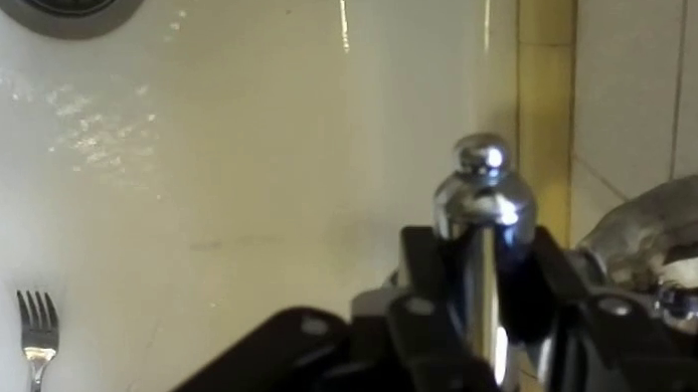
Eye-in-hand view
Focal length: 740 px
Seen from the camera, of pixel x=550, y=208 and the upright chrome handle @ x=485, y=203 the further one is pixel x=550, y=208.
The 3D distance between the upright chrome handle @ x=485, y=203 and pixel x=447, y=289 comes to 0.03 m.
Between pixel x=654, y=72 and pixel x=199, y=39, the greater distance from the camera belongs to pixel x=199, y=39.
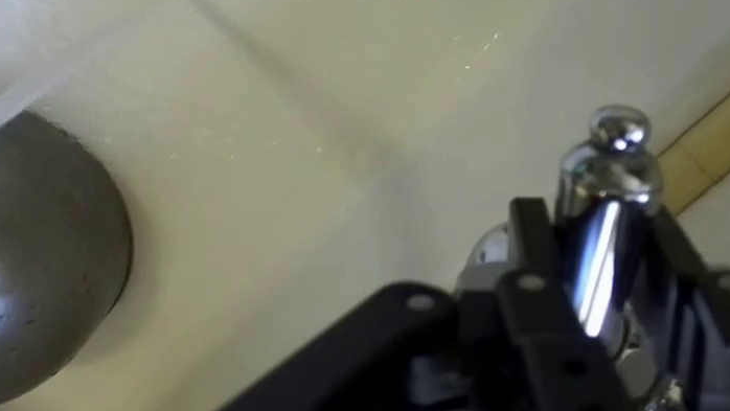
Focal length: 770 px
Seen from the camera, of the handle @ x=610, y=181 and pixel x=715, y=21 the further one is pixel x=715, y=21.
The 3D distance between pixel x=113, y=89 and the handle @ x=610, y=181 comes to 0.48 m.
